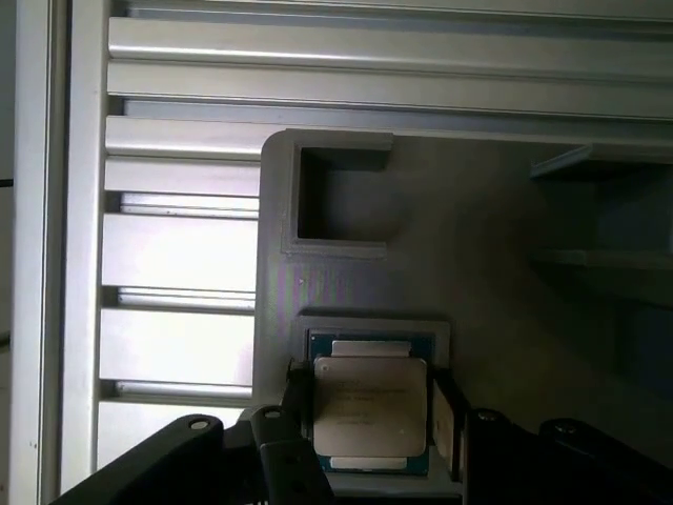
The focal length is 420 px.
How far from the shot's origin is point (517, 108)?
0.558 feet

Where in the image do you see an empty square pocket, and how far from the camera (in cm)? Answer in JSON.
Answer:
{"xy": [337, 201], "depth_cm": 16.4}

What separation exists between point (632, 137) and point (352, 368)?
0.149 metres

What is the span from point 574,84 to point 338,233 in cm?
11.6

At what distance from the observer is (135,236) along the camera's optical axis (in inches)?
6.78

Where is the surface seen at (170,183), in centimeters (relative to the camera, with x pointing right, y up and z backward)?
(-6.9, 3.1, -17.1)

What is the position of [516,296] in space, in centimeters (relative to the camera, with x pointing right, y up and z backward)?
(7.2, -1.5, -16.6)

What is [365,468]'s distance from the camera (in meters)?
0.158

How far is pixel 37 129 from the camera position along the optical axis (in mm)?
169

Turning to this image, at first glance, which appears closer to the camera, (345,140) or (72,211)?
(345,140)

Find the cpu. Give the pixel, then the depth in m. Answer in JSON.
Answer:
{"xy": [370, 404], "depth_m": 0.155}

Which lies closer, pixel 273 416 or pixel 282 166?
pixel 273 416

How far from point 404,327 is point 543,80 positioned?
0.382 ft

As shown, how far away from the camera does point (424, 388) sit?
0.155 metres

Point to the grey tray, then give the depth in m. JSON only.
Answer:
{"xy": [347, 285], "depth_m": 0.165}

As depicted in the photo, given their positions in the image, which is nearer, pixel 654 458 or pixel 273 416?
pixel 273 416

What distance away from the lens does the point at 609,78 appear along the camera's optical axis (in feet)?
0.556

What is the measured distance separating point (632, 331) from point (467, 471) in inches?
3.93

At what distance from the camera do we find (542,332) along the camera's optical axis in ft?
0.546

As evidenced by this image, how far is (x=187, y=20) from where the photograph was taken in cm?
17.0
